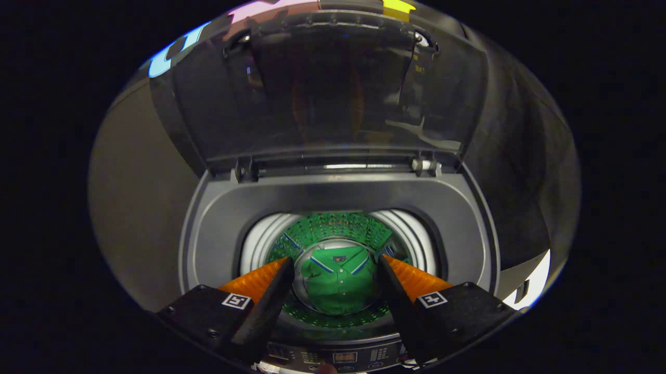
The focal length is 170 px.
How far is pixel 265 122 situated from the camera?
0.153 m

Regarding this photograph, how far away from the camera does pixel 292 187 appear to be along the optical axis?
191 mm

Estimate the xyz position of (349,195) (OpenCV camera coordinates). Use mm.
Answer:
(15, 1, 209)

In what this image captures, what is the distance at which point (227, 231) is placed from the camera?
182 mm

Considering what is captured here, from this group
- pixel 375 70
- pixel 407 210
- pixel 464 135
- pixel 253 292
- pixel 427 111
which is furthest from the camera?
pixel 407 210

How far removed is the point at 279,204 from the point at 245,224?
6.3 centimetres

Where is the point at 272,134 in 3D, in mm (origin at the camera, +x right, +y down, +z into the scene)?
(-70, -74, 166)

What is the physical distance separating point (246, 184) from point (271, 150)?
0.054 meters

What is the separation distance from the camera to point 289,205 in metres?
0.217

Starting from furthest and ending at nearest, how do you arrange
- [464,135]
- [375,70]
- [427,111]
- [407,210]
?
1. [407,210]
2. [464,135]
3. [427,111]
4. [375,70]

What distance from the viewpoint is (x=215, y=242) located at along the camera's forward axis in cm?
15.8

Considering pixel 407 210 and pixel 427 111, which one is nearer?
pixel 427 111

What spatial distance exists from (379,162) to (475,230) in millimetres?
161

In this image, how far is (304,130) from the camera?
6.56 inches

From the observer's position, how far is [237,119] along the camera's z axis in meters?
0.144

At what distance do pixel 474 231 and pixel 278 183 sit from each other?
249 mm

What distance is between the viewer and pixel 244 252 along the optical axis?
0.651 ft

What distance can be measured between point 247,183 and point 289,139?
0.251 ft

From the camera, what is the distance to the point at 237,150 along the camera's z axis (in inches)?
6.93

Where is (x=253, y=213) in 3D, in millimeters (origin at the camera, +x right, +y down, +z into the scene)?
(-115, 31, 216)

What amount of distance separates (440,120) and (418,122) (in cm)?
3.2

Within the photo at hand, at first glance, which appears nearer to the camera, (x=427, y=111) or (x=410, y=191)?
(x=427, y=111)

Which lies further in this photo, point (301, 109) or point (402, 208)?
point (402, 208)
